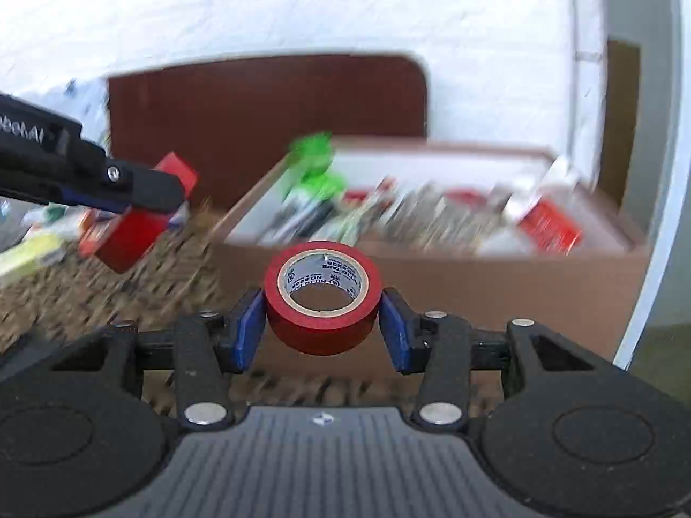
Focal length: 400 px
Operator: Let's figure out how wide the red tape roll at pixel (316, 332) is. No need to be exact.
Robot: Approximately 4 cm.
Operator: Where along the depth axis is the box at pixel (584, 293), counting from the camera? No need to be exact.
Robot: Approximately 21 cm.
